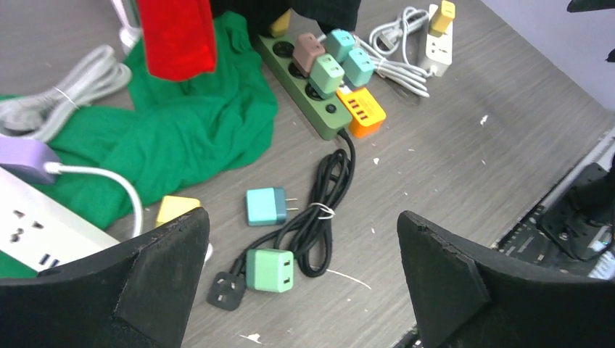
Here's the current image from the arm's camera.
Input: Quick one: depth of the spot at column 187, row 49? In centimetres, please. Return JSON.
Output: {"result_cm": 29.7}
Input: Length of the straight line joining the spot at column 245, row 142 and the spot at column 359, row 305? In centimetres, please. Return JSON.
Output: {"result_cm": 23.8}
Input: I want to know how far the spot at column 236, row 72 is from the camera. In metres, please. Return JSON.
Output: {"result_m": 0.438}
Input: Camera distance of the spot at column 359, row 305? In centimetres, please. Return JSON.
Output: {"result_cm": 36.4}
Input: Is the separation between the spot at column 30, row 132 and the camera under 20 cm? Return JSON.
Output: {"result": false}
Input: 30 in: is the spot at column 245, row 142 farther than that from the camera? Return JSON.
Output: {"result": false}
